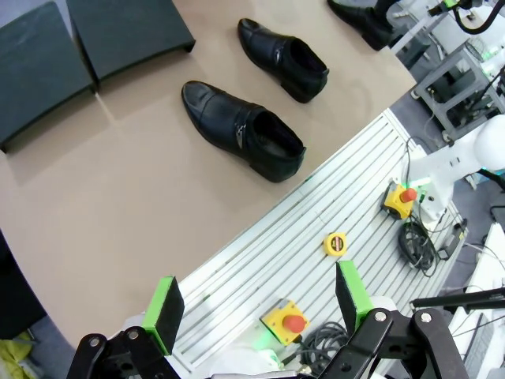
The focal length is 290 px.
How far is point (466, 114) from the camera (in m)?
2.25
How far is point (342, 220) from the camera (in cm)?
75.2
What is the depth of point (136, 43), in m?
0.47
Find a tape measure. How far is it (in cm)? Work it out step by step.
Position in the image: (335, 243)
Edges: (334, 233), (334, 256)
Apparent size = 256 − 233 = 23 px
Actual size ≈ 5.8 cm
Depth = focal length × actual size / apparent size = 290 × 5.8 / 23 = 73.1 cm
